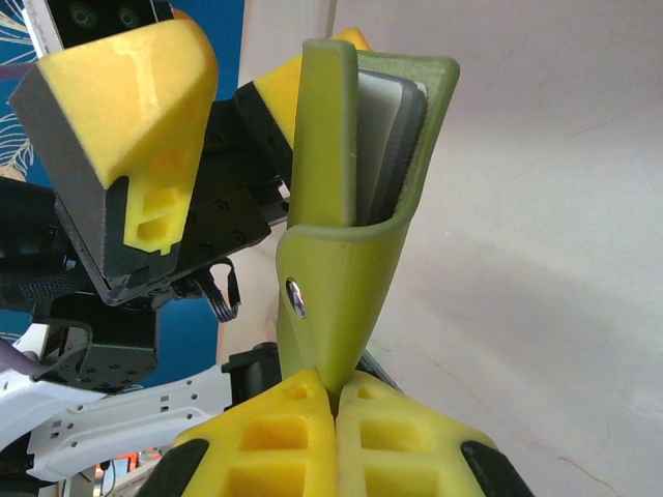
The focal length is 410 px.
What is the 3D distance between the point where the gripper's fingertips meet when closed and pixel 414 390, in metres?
0.316

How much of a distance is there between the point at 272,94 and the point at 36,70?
0.093m

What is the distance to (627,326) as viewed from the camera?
20.7 cm

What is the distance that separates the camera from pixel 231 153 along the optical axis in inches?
7.18

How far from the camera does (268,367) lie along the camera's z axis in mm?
412

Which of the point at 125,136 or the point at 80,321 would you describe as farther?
the point at 80,321

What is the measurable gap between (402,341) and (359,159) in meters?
0.355

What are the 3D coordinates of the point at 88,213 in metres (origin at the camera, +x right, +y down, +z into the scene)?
(-0.062, -0.009, 0.105)

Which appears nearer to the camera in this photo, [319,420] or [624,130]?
[319,420]

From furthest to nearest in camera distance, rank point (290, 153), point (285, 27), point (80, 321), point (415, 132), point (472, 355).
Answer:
point (285, 27), point (472, 355), point (80, 321), point (290, 153), point (415, 132)

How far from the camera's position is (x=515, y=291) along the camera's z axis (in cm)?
27.6

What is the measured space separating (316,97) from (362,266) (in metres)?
0.034

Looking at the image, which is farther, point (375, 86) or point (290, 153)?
point (290, 153)

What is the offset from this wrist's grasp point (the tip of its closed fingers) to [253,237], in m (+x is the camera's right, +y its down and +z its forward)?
(-0.034, -0.038, 0.078)

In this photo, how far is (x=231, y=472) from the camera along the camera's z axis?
0.058 meters

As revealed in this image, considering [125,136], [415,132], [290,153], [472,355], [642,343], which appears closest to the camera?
[415,132]

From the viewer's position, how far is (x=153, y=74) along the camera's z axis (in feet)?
0.298

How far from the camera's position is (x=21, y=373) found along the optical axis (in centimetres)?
27.7

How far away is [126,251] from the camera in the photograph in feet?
0.370

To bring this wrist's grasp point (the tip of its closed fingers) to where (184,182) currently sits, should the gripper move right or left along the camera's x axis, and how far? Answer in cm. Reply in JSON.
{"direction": "left", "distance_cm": 4.0}

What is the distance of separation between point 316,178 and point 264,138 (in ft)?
0.363

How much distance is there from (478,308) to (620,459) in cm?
12.4

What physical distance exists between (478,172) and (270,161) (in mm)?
191

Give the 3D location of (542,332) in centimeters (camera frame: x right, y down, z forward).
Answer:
(13.4, 5.3, 25.5)

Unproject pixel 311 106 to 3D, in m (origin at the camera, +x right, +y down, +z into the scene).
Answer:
(-0.004, -0.029, 0.082)

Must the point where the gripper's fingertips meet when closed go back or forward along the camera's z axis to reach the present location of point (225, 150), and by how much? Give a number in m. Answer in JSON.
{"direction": "forward", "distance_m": 0.086}

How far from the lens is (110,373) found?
259 millimetres
